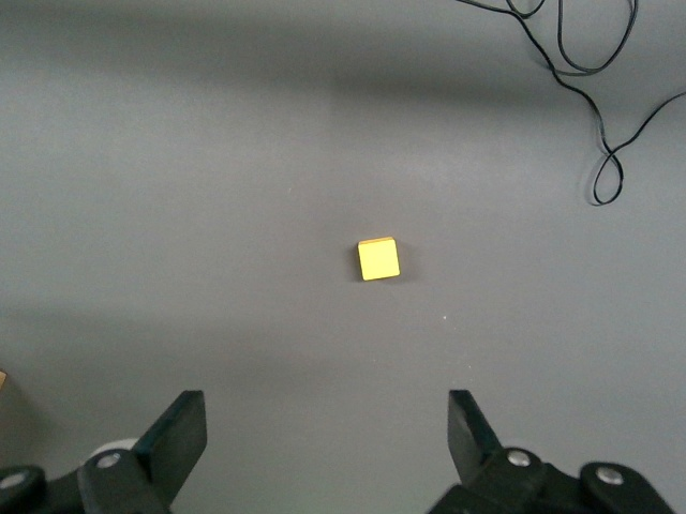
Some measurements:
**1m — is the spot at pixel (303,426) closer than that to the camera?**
Yes.

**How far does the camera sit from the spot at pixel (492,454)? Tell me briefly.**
Roughly 0.111m.

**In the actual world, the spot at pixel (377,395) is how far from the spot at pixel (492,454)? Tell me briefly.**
I get 0.559m.

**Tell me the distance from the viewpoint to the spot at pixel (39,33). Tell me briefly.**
About 0.599m from the camera.

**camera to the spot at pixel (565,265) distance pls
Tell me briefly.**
Close to 0.609m.

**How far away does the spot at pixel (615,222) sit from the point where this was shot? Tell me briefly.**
Roughly 0.599m.

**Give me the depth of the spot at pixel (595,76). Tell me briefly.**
I'd say 0.576m.

